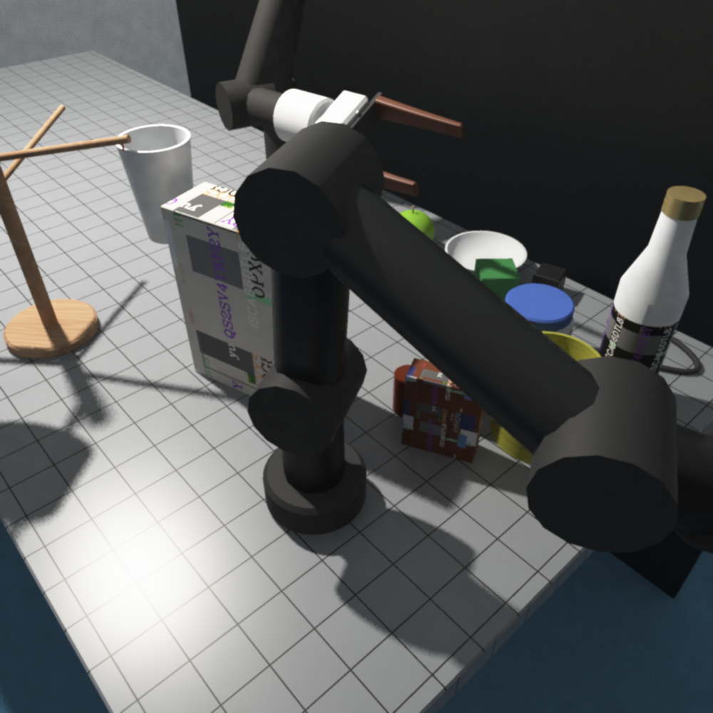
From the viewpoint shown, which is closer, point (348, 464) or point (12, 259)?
point (348, 464)

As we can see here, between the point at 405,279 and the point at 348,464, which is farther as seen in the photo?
the point at 348,464

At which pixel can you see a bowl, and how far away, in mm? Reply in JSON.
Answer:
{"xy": [484, 248], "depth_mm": 911}

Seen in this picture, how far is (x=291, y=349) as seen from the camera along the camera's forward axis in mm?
449

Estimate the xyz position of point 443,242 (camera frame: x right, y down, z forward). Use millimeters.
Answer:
(125, -165, 939)

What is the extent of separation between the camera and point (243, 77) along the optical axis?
0.77 metres

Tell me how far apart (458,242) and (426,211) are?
0.429 ft

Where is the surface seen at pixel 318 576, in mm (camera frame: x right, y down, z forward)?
(-31, 178, 527)

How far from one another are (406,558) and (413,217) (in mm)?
491

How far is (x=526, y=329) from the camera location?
1.121ft

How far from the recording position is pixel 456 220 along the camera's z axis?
4.425ft

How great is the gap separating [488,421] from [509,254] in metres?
0.32

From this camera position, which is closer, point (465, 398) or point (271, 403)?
point (271, 403)

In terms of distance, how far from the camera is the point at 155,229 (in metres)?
0.67

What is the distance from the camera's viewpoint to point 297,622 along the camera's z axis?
0.50m

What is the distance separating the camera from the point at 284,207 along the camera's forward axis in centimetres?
36.6

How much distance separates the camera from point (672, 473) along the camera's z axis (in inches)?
11.95

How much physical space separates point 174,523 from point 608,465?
397 mm

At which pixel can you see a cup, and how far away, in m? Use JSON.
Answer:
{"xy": [157, 171], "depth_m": 0.619}
